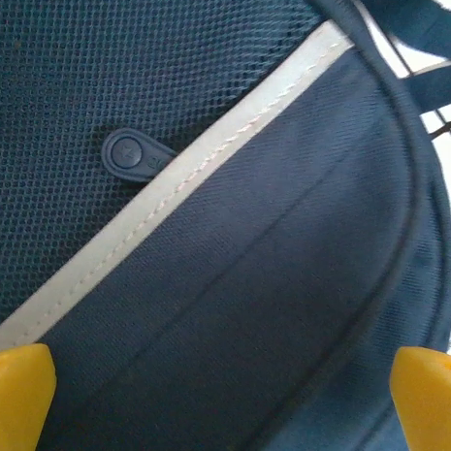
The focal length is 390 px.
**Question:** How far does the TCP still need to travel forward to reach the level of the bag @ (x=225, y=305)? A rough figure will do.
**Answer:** 1 cm more.

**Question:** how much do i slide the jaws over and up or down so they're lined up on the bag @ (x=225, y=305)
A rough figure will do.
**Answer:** The offset is 0 cm to the right and 1 cm up.

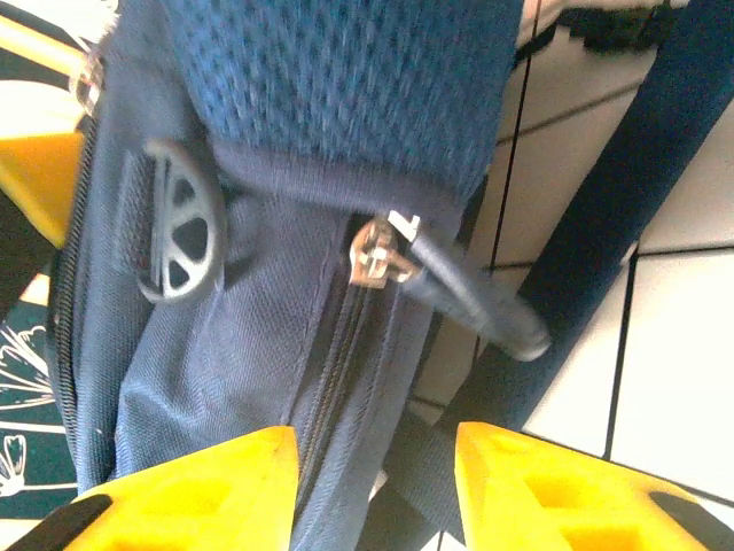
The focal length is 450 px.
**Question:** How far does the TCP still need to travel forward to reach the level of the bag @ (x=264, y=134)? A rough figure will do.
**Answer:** 2 cm more.

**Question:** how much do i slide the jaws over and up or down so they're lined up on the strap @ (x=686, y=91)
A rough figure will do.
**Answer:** The offset is 15 cm to the right and 6 cm up.

